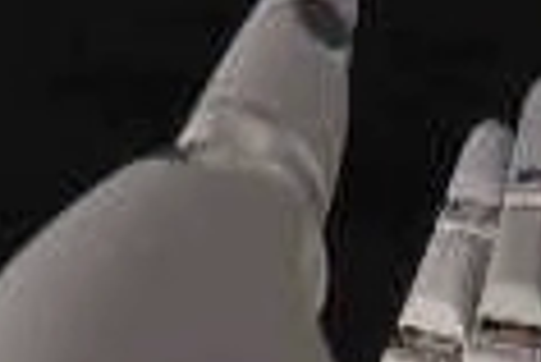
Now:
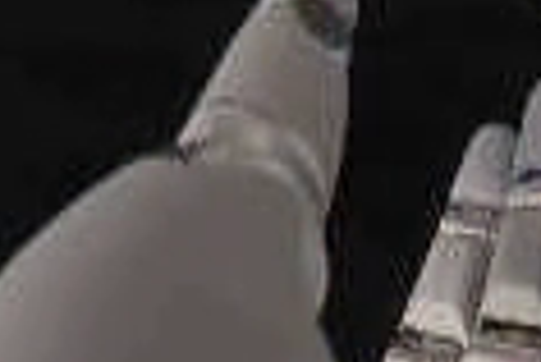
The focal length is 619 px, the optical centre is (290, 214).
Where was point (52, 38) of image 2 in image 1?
[89, 63]
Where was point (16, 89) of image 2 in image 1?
[54, 115]
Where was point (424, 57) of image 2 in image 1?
[464, 73]
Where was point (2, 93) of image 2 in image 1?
[40, 120]
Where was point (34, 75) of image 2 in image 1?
[72, 101]
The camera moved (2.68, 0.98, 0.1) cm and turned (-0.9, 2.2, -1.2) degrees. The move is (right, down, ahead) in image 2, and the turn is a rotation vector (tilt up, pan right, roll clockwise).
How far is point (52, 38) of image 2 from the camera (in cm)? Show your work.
Match in image 1: (89, 63)
Lens distortion: too large to triangulate
Estimated depth ~ 91.0 cm
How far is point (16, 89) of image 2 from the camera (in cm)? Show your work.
Match in image 1: (54, 115)
Lens distortion: too large to triangulate
Estimated depth ~ 88.2 cm
